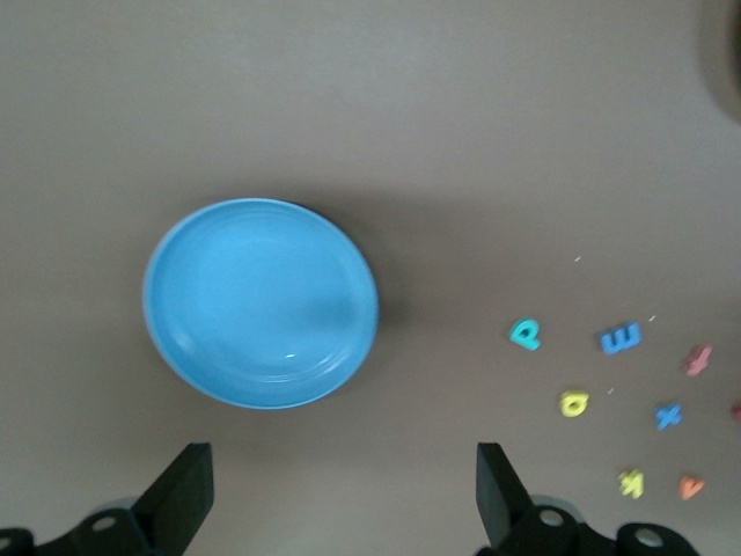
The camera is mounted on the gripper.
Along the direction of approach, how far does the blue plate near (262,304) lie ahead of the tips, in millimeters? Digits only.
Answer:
241
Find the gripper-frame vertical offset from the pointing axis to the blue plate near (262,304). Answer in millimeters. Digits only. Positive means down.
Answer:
-22
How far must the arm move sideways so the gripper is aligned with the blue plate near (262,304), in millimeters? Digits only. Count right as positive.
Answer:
-90
